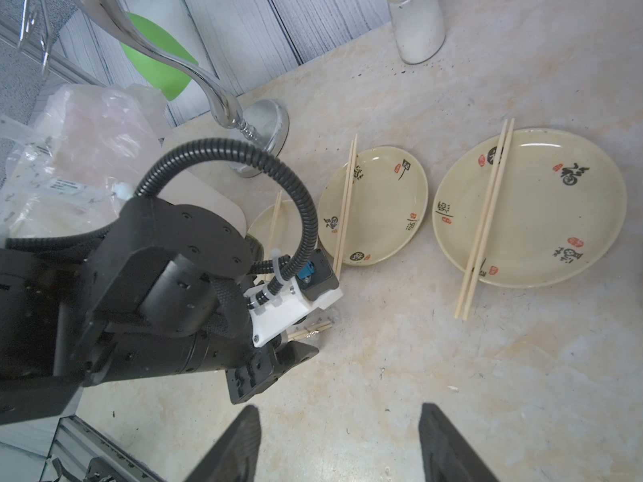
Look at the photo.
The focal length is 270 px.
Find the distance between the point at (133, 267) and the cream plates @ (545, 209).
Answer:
Roughly 0.318 m.
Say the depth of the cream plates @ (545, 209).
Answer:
Looks like 0.237 m.
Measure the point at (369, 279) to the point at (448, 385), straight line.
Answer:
That's roughly 0.131 m.
